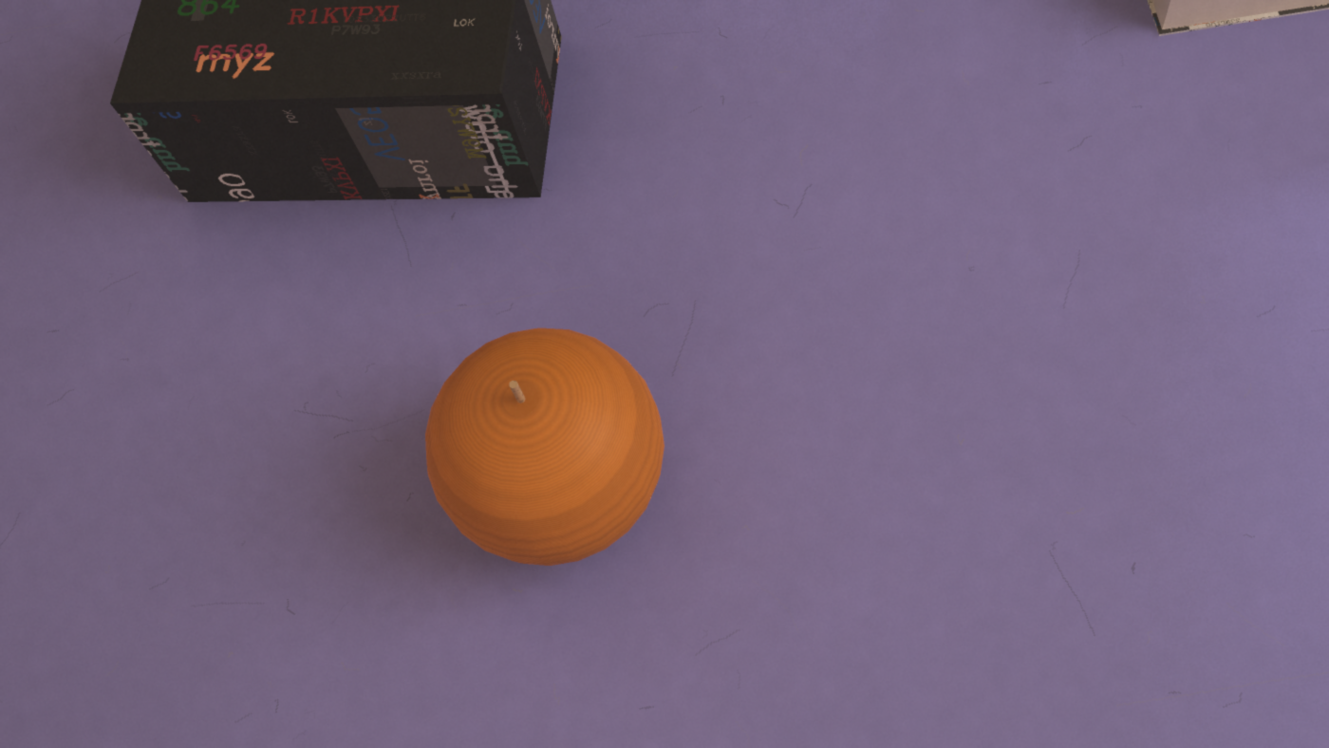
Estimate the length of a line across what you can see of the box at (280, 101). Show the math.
Real size ≈ 15.8 cm
Endpoints: (110, 101), (552, 101)
Apparent size = 552 − 110 = 442 px
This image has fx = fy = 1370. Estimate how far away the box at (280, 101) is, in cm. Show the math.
Depth = focal length × real size / apparent size = 1370 × 15.8 / 442 = 49.0 cm
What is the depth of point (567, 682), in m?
0.436
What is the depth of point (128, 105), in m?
0.485
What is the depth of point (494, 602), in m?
0.451
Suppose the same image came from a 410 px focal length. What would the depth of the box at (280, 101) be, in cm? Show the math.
Depth = focal length × real size / apparent size = 410 × 15.8 / 442 = 14.7 cm
